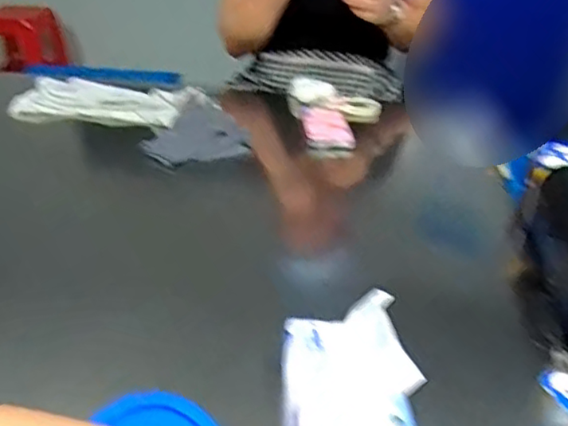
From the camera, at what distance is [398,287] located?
285.8 cm

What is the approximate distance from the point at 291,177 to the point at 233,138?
0.437 m

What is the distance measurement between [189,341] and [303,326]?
3.908ft

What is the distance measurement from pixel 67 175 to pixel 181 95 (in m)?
0.365

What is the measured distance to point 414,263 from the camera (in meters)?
2.908

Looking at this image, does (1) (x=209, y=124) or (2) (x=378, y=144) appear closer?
(1) (x=209, y=124)

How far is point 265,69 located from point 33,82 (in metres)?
0.483

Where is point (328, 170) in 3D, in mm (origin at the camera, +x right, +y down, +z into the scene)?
(99, -96, 1382)

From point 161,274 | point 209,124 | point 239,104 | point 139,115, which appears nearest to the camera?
point 209,124

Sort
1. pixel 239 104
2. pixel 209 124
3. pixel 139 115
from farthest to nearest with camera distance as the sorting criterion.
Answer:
1. pixel 239 104
2. pixel 139 115
3. pixel 209 124

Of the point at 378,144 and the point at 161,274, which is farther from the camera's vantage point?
the point at 161,274

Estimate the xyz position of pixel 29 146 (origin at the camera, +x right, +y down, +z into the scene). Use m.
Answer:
(-0.512, -0.133, 1.217)

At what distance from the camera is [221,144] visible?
1005 millimetres

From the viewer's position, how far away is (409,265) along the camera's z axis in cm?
290.0

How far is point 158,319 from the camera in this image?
1611mm

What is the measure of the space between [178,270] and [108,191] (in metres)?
0.344

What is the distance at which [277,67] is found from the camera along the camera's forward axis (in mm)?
1329

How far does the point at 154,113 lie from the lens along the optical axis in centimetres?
110.6

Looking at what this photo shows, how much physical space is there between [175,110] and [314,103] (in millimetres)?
253

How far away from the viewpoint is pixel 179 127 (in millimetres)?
1027

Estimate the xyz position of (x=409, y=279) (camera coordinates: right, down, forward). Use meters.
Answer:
(0.583, 0.311, 2.890)

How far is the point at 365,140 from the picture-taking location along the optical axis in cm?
132.7
